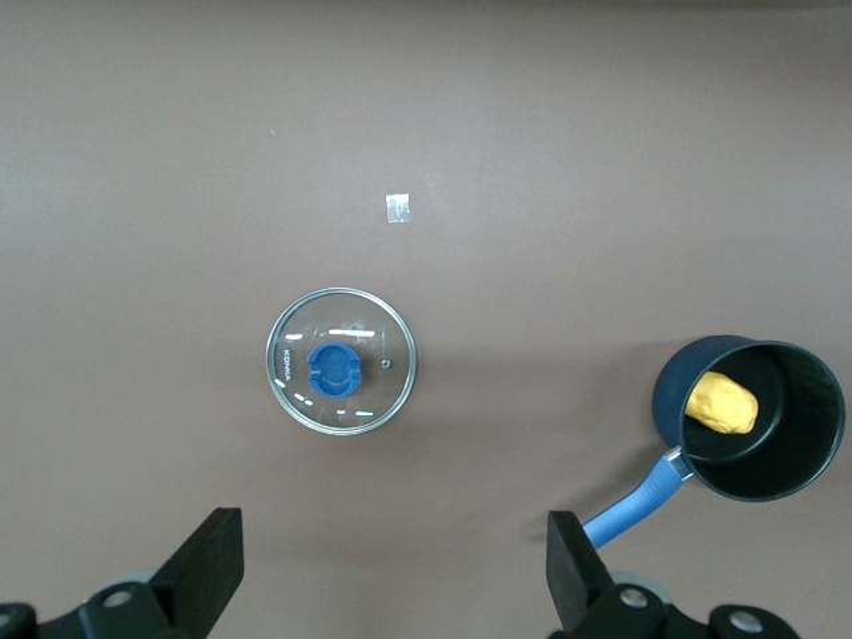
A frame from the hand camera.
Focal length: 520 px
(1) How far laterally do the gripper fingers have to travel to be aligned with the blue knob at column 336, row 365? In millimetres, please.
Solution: left 89
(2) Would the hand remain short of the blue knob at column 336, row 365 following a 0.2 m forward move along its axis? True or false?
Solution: true
